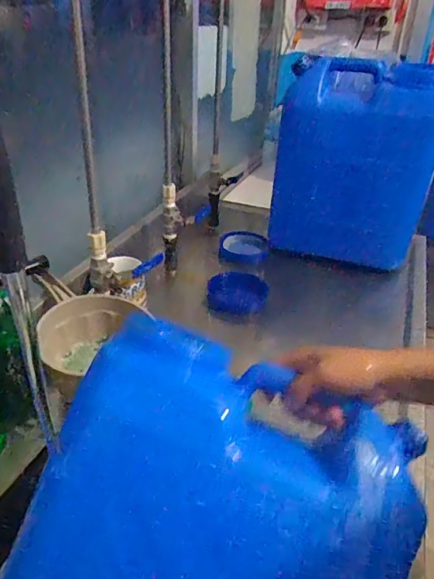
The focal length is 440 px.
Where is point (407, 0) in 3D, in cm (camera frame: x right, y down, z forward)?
(71.6, -108.4, 164.4)

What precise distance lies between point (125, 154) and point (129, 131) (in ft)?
0.186

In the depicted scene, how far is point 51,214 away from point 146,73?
1.049ft

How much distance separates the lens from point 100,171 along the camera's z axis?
0.963 m

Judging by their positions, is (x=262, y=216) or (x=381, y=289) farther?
(x=262, y=216)

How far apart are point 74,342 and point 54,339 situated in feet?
0.102

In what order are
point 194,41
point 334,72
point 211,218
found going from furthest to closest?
point 211,218, point 194,41, point 334,72

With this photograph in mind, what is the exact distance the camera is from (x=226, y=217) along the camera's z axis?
1292 millimetres

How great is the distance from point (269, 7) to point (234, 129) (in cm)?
53.2

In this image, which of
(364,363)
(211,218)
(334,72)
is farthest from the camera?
(211,218)

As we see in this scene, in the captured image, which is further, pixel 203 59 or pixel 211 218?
pixel 211 218

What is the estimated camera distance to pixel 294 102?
0.988 metres

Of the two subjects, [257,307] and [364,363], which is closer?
[364,363]

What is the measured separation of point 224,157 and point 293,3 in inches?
22.68

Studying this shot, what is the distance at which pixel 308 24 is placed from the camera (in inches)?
61.55

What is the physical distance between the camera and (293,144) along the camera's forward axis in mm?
1116

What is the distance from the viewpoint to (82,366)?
2.247 ft

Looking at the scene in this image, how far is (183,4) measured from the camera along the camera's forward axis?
3.140ft

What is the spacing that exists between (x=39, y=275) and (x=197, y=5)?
692 millimetres

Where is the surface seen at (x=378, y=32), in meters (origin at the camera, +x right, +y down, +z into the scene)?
(0.603, -0.959, 1.632)

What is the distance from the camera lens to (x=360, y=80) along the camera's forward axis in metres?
0.887

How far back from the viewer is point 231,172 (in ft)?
5.034

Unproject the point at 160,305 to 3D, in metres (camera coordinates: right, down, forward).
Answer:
(-0.123, 0.035, 0.955)
